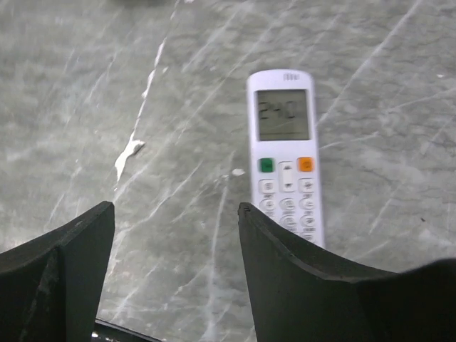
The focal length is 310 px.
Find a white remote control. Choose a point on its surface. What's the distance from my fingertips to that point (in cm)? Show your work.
Where the fingertips would meet: at (174, 208), depth ≈ 14.9 cm
White remote control: at (284, 159), depth ≈ 20.9 cm
Ahead = object depth - fingertip depth = 20.9 - 14.9 = 6.0 cm
Right of the fingertips ≈ 7.2 cm
Down from the fingertips ≈ -2.5 cm
Total distance = √(ahead² + right² + down²) = √(6.0² + 7.2² + (-2.5)²) = 9.7 cm
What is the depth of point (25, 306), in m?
0.07
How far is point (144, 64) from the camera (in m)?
0.24
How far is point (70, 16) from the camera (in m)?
0.24
